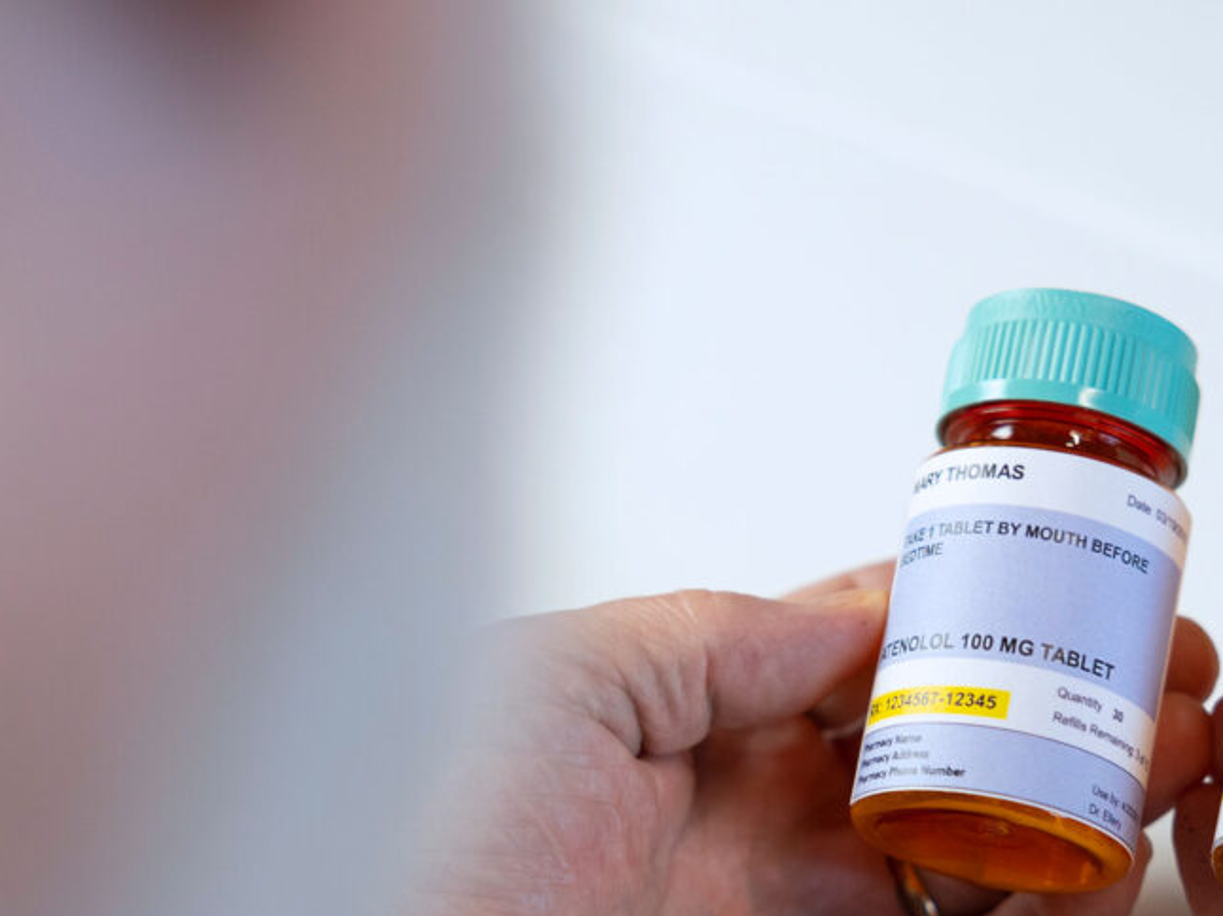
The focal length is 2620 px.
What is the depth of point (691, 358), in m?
0.513
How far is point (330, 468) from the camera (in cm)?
23.0
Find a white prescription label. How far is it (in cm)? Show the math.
Position in the image: (1027, 636)
Edge pixels: (1000, 795), (1059, 451)
Apparent size = sqrt((1059 - 1000)^2 + (795 - 451)^2) = 349 px
Actual size ≈ 4.7 cm
Depth = focal length * actual size / apparent size = 2620 * 4.7 / 349 = 35.3 cm
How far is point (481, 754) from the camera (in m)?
0.369
